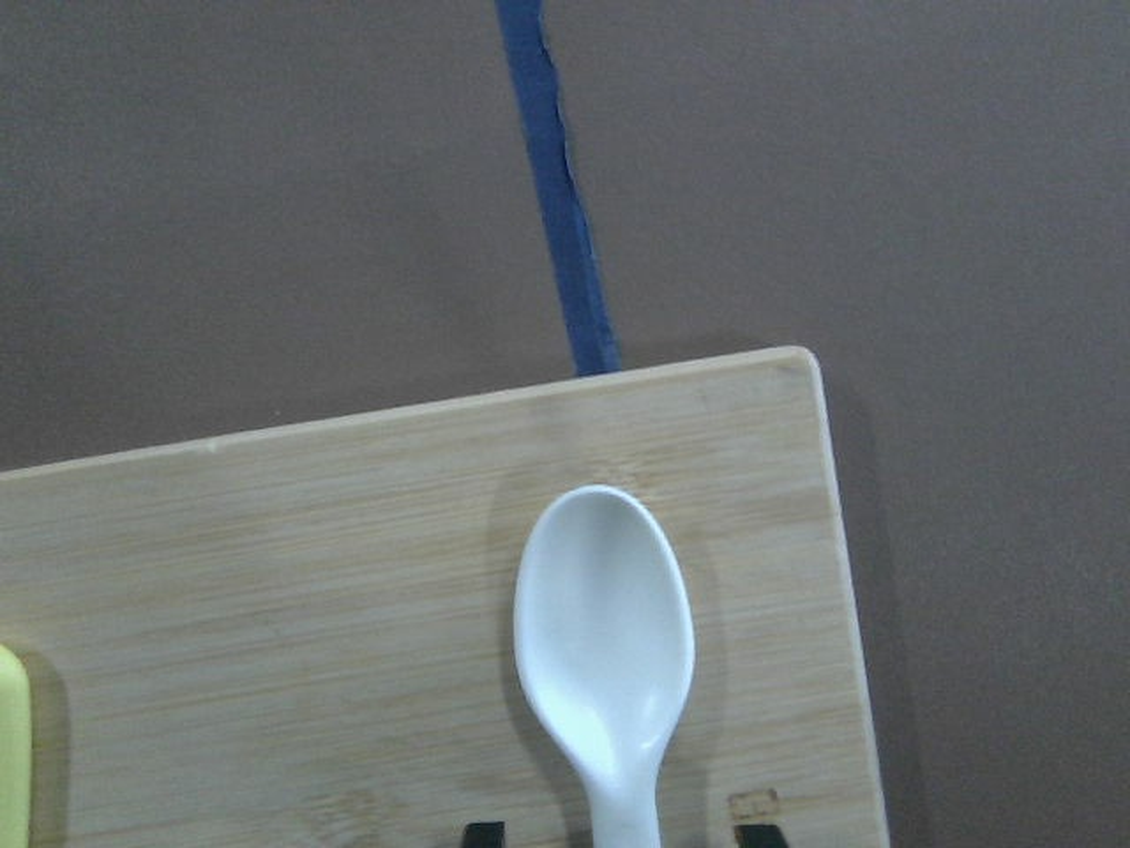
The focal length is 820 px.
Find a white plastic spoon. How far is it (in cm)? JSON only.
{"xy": [604, 626], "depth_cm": 15.4}
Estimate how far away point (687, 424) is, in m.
0.161
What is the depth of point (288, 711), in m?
0.161
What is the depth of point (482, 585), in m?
0.161
